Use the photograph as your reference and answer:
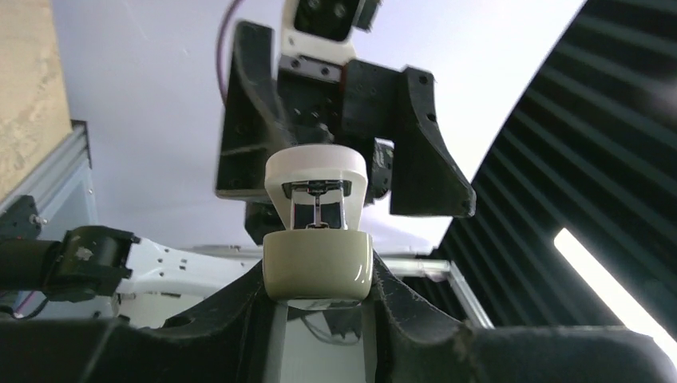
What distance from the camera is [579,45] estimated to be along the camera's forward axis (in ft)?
7.290

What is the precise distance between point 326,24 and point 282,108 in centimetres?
10.2

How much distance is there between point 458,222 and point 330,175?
3216 mm

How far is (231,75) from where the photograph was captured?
18.9cm

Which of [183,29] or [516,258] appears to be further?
[516,258]

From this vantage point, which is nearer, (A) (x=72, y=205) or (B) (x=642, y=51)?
(A) (x=72, y=205)

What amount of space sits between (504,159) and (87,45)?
2.762m

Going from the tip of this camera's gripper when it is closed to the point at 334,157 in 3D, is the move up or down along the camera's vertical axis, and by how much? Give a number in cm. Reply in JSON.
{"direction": "up", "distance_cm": 3.5}

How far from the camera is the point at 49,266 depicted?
41.0 cm

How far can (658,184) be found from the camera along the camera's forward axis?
1.777 metres

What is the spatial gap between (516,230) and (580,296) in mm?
610

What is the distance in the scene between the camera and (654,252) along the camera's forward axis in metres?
1.777

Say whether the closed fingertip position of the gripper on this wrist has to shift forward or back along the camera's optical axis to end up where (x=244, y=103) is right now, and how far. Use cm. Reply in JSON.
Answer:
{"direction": "forward", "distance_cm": 4.1}

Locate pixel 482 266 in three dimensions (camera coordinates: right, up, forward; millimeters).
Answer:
(1157, -597, 2851)

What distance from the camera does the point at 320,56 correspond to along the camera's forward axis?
0.759ft

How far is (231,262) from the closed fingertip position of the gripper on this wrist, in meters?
0.413

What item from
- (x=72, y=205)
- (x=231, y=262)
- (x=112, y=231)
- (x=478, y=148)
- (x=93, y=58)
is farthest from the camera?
(x=478, y=148)

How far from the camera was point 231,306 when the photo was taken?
0.081 metres

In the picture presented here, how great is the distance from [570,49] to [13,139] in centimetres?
283.3

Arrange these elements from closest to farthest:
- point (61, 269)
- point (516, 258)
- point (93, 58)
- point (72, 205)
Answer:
point (61, 269), point (93, 58), point (72, 205), point (516, 258)

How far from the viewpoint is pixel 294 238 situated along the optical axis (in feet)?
0.312

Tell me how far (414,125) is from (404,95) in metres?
0.033

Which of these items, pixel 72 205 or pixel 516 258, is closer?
pixel 72 205

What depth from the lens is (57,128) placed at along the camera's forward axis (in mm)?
541

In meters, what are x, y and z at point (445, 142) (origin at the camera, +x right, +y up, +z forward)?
(0.251, 0.129, 0.845)

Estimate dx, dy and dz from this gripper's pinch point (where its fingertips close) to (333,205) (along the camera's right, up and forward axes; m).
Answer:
(0.005, 0.021, -0.043)

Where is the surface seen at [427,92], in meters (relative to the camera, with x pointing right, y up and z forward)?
(0.055, 0.068, 0.227)
